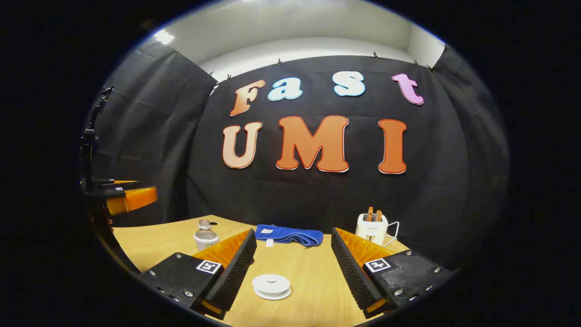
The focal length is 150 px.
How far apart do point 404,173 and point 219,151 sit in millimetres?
1094

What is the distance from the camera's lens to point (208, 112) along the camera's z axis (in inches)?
40.82

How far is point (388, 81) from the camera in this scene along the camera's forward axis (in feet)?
1.991

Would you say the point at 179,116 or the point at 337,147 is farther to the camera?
the point at 179,116

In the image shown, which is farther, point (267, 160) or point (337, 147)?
point (267, 160)

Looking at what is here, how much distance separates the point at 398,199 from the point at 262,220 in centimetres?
72.5

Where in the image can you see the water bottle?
(206, 235)

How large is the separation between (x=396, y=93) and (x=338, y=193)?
753 millimetres

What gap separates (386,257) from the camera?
6.1 cm

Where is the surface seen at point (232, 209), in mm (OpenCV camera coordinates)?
(-369, 300, 817)

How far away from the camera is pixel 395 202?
0.532 m

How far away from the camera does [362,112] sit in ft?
2.091

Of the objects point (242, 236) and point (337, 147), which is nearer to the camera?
point (242, 236)

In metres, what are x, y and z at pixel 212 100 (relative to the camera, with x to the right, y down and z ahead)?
(-0.739, -0.710, 1.070)

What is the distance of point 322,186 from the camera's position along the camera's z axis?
67.4 centimetres

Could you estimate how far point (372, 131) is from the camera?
1.961 ft

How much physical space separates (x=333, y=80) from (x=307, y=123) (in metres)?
0.404

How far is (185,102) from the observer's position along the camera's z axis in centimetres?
85.4
